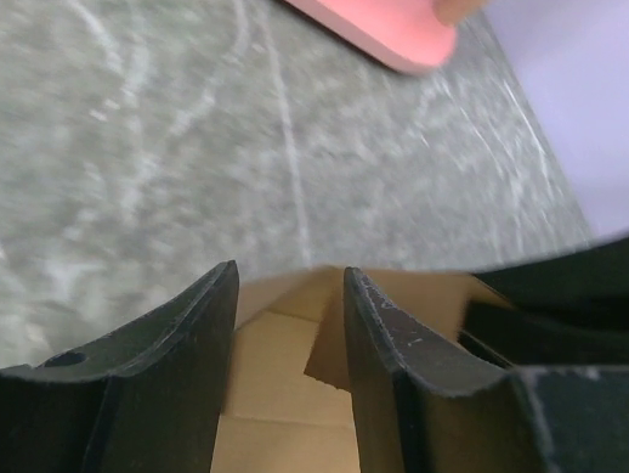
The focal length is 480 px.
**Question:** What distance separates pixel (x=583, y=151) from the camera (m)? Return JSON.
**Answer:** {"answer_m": 0.616}

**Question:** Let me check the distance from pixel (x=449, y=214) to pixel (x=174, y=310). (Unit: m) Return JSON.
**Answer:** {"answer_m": 0.350}

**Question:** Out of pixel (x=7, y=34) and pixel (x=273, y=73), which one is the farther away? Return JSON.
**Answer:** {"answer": "pixel (x=273, y=73)"}

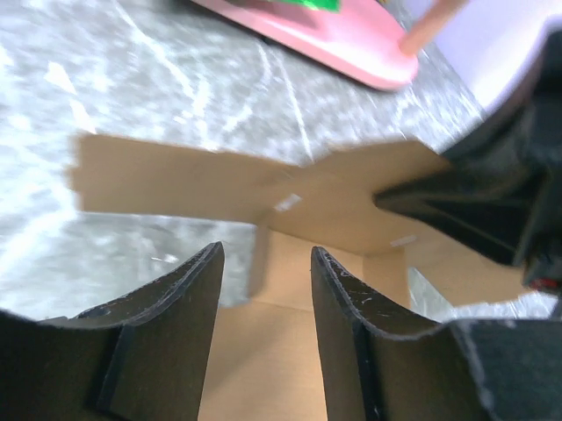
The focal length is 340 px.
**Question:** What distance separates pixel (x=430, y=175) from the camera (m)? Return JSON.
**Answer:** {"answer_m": 0.162}

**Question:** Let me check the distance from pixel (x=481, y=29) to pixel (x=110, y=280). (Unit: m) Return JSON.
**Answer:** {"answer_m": 0.684}

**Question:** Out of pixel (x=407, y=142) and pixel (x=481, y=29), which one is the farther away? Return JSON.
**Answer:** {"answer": "pixel (x=481, y=29)"}

